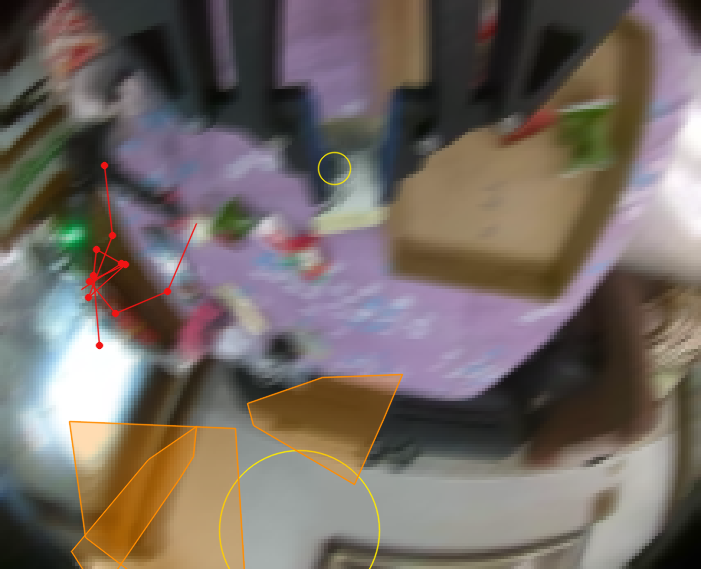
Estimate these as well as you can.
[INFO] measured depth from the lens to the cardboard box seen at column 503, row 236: 9.6 in
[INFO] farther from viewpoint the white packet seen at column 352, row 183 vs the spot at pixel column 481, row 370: the spot at pixel column 481, row 370
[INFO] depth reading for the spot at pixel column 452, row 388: 22.3 in
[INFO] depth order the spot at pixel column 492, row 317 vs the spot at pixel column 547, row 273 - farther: the spot at pixel column 492, row 317
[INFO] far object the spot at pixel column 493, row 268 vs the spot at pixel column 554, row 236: the spot at pixel column 493, row 268
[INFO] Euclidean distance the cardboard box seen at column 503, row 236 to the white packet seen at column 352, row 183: 8.0 in
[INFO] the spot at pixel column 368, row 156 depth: 4.2 in
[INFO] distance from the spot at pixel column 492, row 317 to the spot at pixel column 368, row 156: 12.8 in
